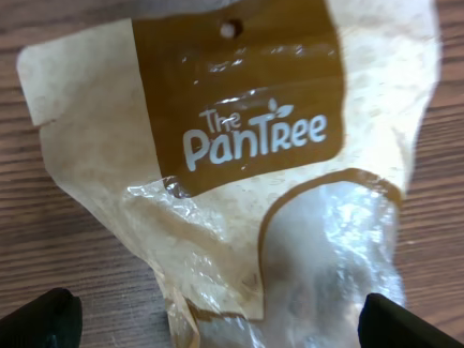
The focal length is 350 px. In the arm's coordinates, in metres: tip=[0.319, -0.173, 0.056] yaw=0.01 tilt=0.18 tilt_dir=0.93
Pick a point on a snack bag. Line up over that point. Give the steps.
Snack bag: pixel (249, 196)
Going straight down, the gripper lands at: (206, 257)
Gap right in the picture: about 0.015 m
Gap up in the picture: about 0.021 m
Picture right, in the arm's axes = (cos(yaw), sin(yaw)) = (cos(0.01), sin(0.01)) = (1.000, 0.010)
Picture up, in the arm's axes = (-sin(yaw), cos(yaw)) = (-0.010, 1.000)
Move = gap right * picture right + gap up * picture up = 0.015 * (1.000, 0.010) + 0.021 * (-0.010, 1.000) = (0.015, 0.021) m
New position = tip + move = (0.319, -0.173) + (0.015, 0.021) = (0.334, -0.152) m
Length of the move = sqrt(0.015^2 + 0.021^2) = 0.026 m
Lined up before moving (within 0.02 m)? 0.026 >= 0.02, so no
